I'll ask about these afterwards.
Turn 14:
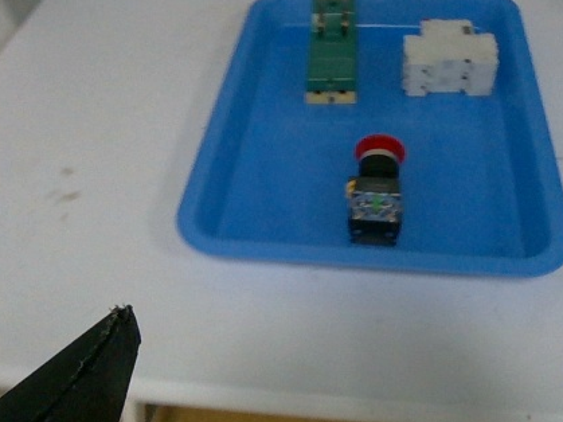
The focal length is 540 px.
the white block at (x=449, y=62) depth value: 18.1 in.
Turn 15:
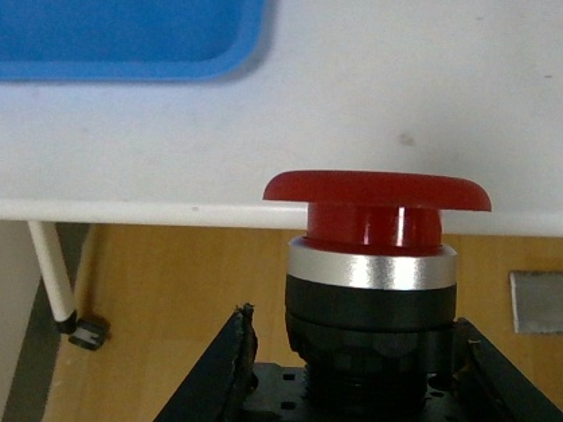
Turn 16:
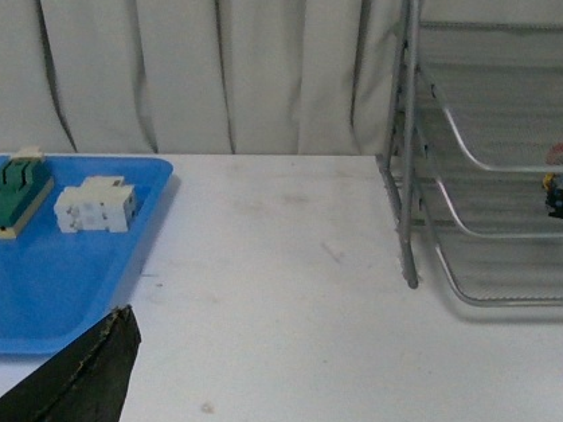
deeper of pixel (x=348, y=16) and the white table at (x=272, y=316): Pixel (x=348, y=16).
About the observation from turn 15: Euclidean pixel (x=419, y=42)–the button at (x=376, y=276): 12.1 in.
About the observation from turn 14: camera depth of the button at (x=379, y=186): 14.8 in.
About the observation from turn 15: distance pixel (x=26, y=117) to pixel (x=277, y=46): 7.3 in.
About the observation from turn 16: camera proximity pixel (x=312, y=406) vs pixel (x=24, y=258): Pixel (x=312, y=406).
